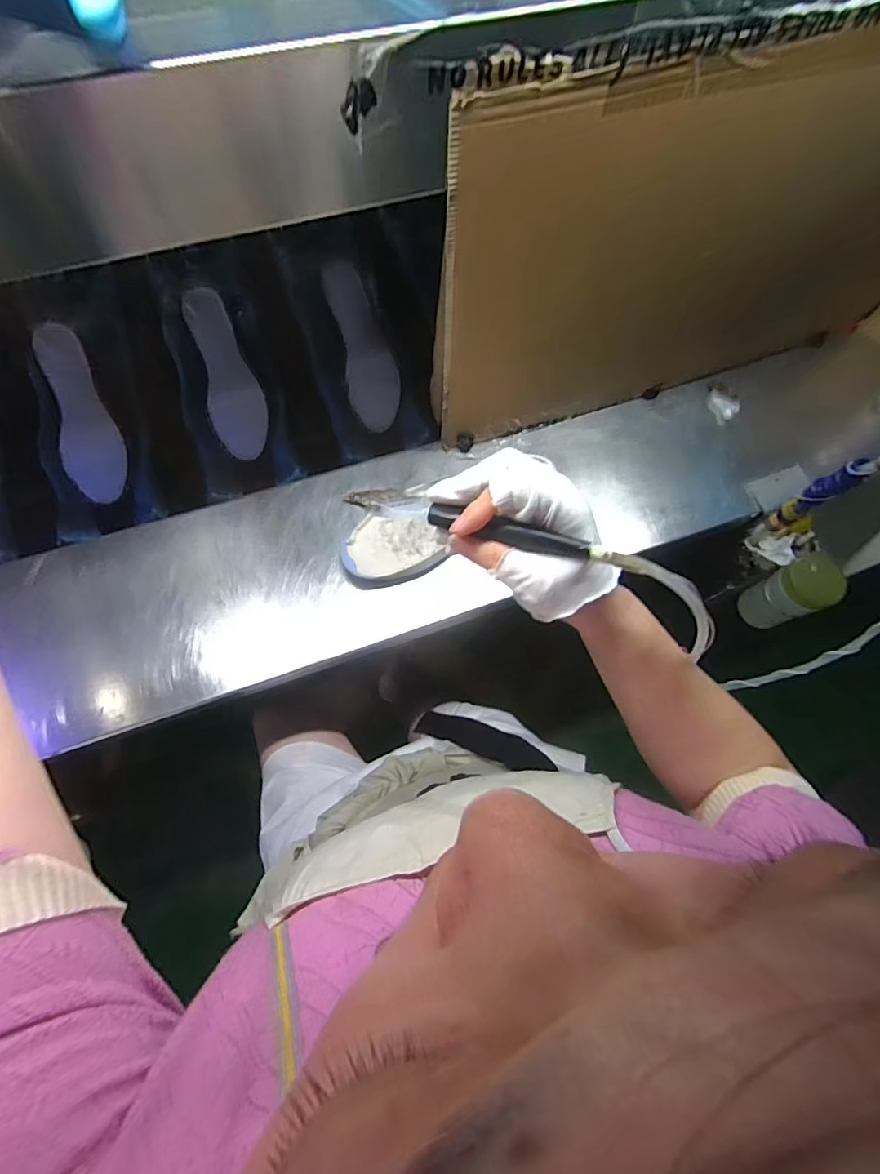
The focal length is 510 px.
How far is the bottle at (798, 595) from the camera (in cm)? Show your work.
Endpoints: (742, 618), (842, 568)
Actual size: about 16.2 cm
Size in the image = sqrt((842 - 742)^2 + (618 - 568)^2) = 112 px
Depth = focal length * actual size / size in the image = 510 * 16.2 / 112 = 73.8 cm
